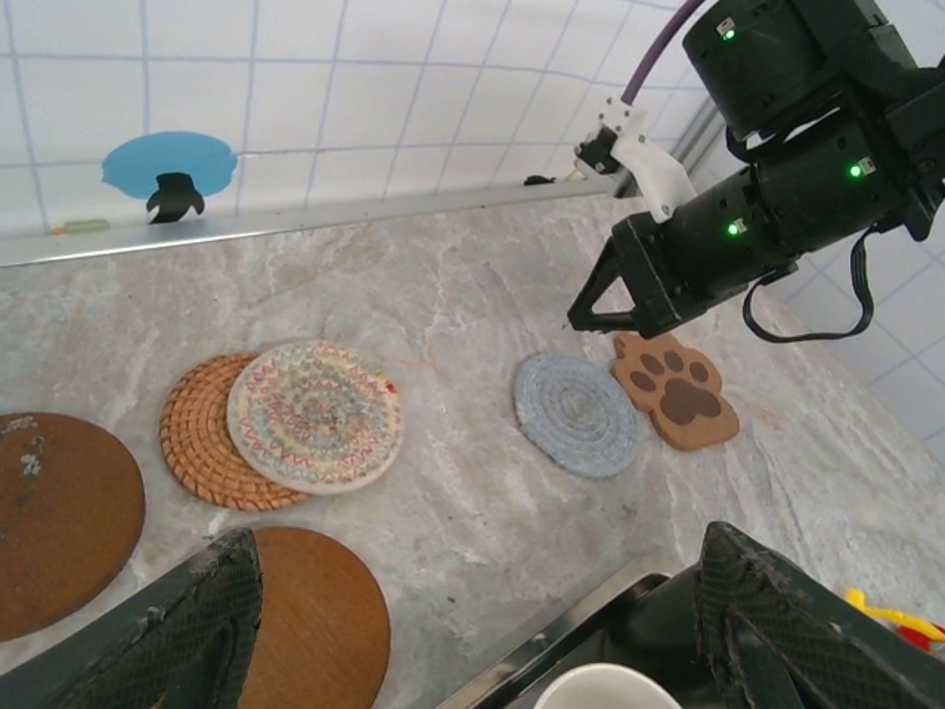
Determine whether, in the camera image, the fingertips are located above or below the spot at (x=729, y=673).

above

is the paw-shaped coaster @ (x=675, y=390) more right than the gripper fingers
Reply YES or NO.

YES

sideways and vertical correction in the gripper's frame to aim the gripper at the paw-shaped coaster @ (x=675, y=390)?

right by 17.0 cm, down by 17.7 cm

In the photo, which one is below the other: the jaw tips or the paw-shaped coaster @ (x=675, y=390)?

the jaw tips

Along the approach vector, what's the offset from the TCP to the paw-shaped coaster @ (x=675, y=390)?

35.3 cm

